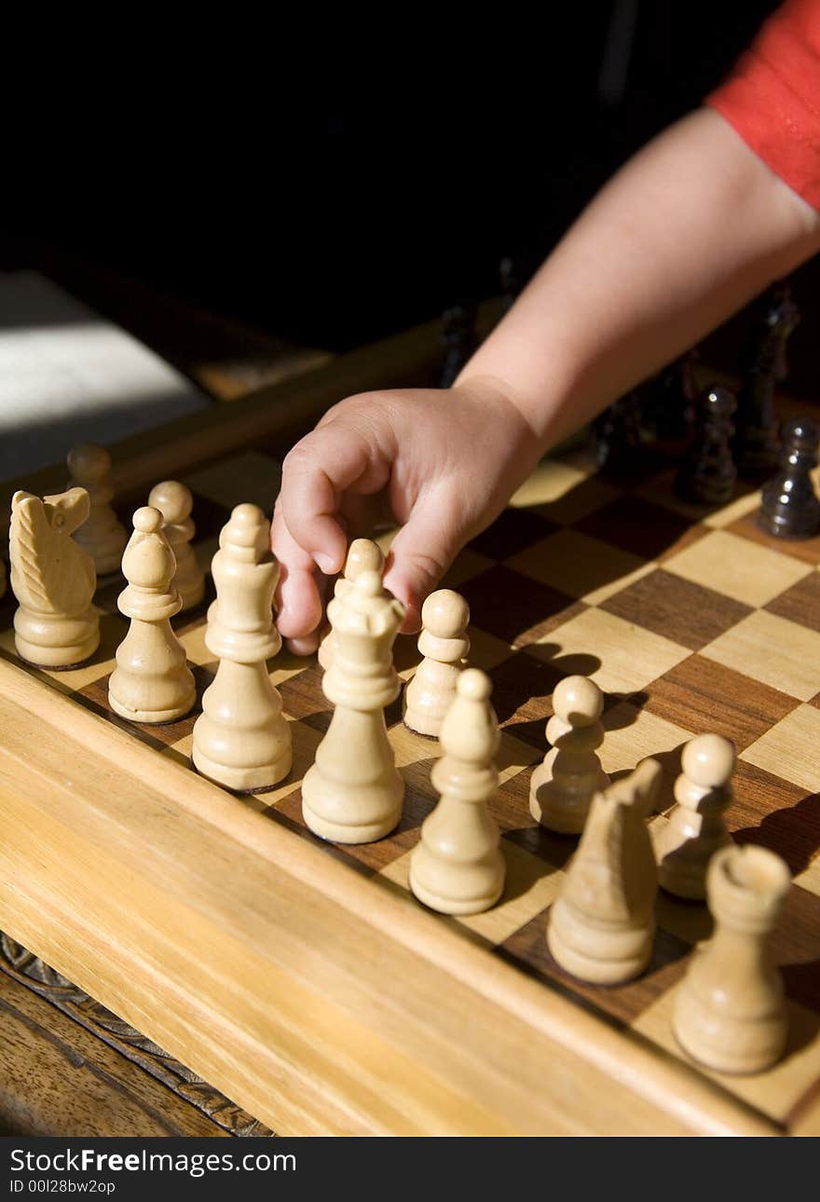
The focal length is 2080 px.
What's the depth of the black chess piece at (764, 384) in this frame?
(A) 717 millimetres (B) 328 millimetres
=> A
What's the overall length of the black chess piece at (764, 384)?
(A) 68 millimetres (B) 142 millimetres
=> A
